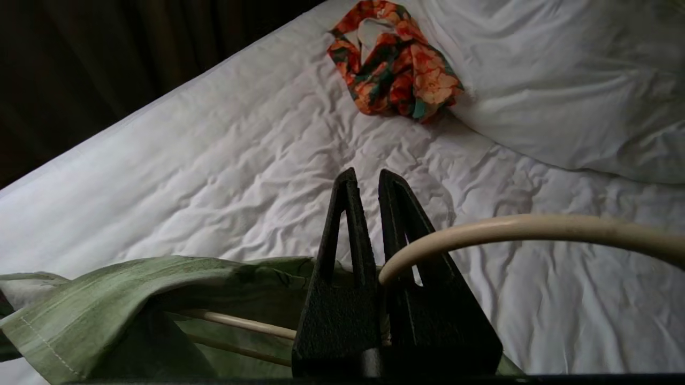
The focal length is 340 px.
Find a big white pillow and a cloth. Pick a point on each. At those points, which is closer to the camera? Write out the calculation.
Big white pillow: pixel (569, 66), depth ≈ 67.2 cm
Cloth: pixel (403, 82), depth ≈ 77.7 cm
Comparison: 67.2 < 77.7
Closer: big white pillow
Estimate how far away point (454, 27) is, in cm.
79.4
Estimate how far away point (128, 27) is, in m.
1.443
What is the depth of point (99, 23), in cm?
136.0
